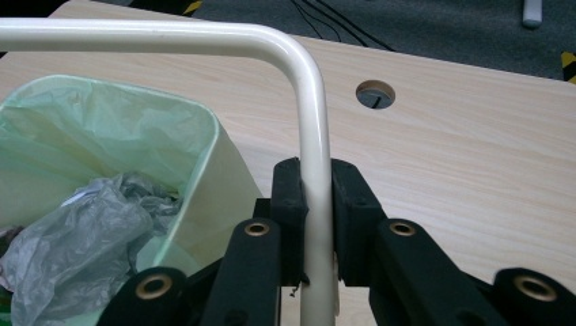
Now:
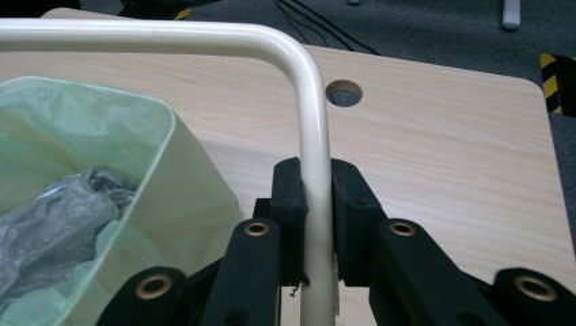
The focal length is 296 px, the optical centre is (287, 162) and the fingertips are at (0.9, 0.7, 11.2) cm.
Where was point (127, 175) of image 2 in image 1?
[157, 181]
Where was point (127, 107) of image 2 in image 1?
[164, 111]
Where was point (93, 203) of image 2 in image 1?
[127, 213]
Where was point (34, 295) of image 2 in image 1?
[70, 315]
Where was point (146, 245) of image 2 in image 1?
[190, 264]
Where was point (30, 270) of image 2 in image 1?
[64, 288]
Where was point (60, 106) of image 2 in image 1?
[91, 108]
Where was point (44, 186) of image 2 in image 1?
[70, 191]
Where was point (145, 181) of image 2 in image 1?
[190, 195]
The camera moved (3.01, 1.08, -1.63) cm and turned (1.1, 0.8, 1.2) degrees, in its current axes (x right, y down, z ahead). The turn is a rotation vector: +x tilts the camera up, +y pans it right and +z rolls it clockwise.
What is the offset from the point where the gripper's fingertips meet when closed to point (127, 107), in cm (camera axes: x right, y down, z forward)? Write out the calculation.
Match in image 1: (164, 111)
Lens distortion: small
Corrected for the turn = (164, 111) rotated by (-1.1, -0.8, -1.2) degrees = (159, 119)
Parallax in x = 159 - 127 = 32 px
Pixels from centre = 159 - 287 = -128 px
Depth = (focal length * move right - pixels from centre * move ahead) / parallax = (296 * 3.01 - (-128) * (-1.63)) / 32 = (890.96 - 208.64) / 32 = 682.32 / 32 = 21.3 cm
Right of the camera = (x - centre x) * depth / focal length = (127 - 287) * 21.3 / 296 = -11.5 cm
Down from the camera = (y - centre y) * depth / focal length = (107 - 162) * 21.3 / 296 = -4.0 cm
Offset = (right, down, depth) - fingertips = (-11.5, -4.0, 21.3) - (0.9, 0.7, 11.2) = (-12.4, -4.7, 10.1) cm
If I closed now, would that point be between the fingertips? no
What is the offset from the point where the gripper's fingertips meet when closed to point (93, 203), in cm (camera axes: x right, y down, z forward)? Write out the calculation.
Match in image 1: (127, 213)
Lens distortion: small
Corrected for the turn = (127, 213) rotated by (-1.1, -0.8, -1.2) degrees = (122, 223)
Parallax in x = 122 - 93 = 29 px
Pixels from centre = 122 - 287 = -165 px
Depth = (focal length * move right - pixels from centre * move ahead) / parallax = (296 * 3.01 - (-165) * (-1.63)) / 29 = (890.96 - 268.95) / 29 = 622.01 / 29 = 21.4 cm
Right of the camera: about -14.2 cm
Down from the camera: about 2.9 cm
Offset = (right, down, depth) - fingertips = (-14.2, 2.9, 21.4) - (0.9, 0.7, 11.2) = (-15.1, 2.2, 10.2) cm
If I closed now, would that point be between the fingertips? no
